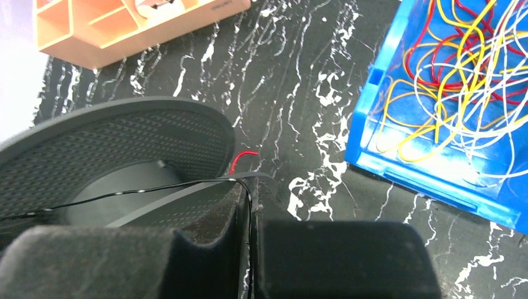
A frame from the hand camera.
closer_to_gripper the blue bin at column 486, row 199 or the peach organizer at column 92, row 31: the blue bin
